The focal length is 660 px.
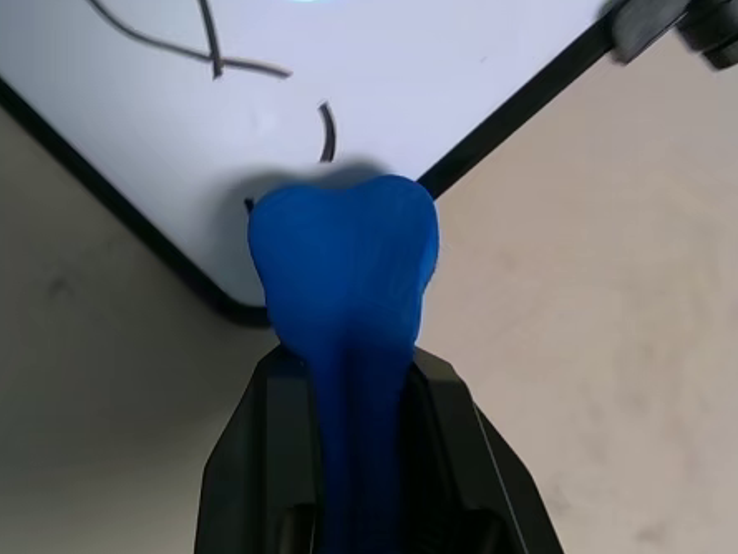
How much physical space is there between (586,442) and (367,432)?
0.09m

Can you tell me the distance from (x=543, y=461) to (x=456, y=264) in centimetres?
5.9

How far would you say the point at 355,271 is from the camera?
122 mm

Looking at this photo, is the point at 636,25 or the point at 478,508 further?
the point at 636,25

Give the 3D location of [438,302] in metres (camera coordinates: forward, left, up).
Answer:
(0.169, -0.018, -0.007)

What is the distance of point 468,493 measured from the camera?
0.293 ft

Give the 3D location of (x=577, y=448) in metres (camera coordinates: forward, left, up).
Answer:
(0.179, -0.057, -0.047)

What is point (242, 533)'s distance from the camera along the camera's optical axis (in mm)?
81

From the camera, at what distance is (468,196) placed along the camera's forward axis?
0.17 m

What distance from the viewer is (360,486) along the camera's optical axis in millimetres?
112

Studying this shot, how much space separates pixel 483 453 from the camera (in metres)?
0.10

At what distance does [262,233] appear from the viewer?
0.396 feet

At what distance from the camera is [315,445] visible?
0.10 m

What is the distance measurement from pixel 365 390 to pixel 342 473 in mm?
15

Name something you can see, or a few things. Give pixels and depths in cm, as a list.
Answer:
- blue eraser (347,296): 12.1 cm

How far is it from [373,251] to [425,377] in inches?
1.02
